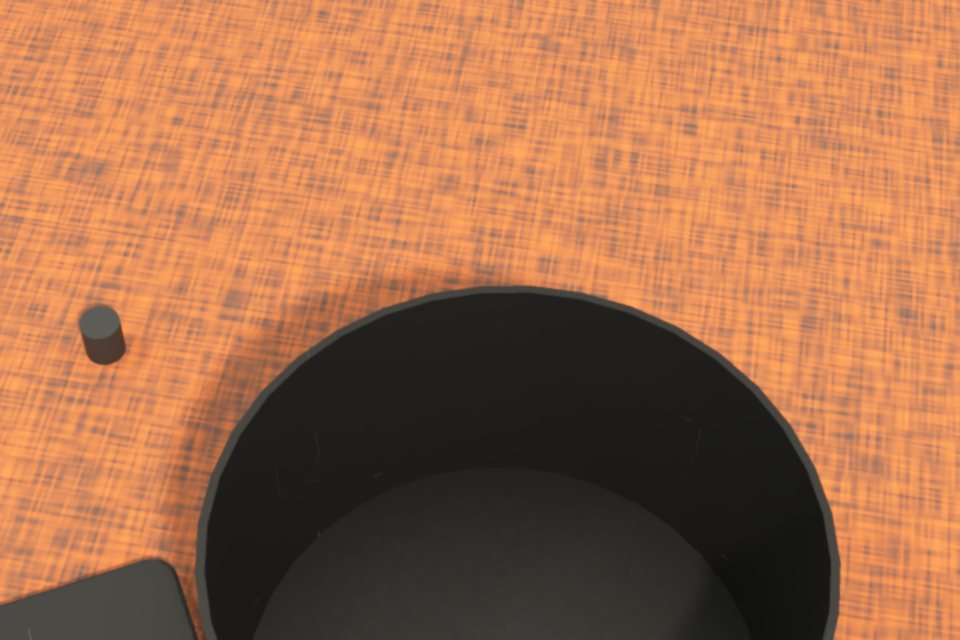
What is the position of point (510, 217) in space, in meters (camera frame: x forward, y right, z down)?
(0.786, 0.013, -0.044)

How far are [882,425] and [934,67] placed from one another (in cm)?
20.4

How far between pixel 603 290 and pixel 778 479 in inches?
7.02

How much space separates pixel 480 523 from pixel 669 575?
74mm

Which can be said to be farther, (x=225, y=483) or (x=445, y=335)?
(x=445, y=335)

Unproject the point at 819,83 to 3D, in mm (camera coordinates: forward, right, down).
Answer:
(837, 157, -109)

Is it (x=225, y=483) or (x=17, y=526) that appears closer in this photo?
(x=225, y=483)

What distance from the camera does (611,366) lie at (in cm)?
64.3

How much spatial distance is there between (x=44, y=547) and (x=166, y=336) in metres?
0.105

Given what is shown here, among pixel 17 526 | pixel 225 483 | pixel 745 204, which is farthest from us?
pixel 745 204

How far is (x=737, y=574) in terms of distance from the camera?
0.666m

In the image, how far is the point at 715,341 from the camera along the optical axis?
75.1 centimetres

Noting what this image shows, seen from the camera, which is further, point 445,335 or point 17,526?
point 17,526

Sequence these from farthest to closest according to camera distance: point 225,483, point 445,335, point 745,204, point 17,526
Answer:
point 745,204
point 17,526
point 445,335
point 225,483

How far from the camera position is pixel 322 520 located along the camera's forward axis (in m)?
0.683

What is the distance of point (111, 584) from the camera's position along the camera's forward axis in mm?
669

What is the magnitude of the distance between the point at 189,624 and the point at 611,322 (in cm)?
19.1

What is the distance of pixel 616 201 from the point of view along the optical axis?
0.793 meters

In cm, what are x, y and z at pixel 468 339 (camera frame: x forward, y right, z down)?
(63.9, -0.4, 0.7)

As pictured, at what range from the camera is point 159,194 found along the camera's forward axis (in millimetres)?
788

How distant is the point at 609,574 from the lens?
26.86 inches

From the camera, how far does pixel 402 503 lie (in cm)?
69.7

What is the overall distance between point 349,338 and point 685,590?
168 millimetres
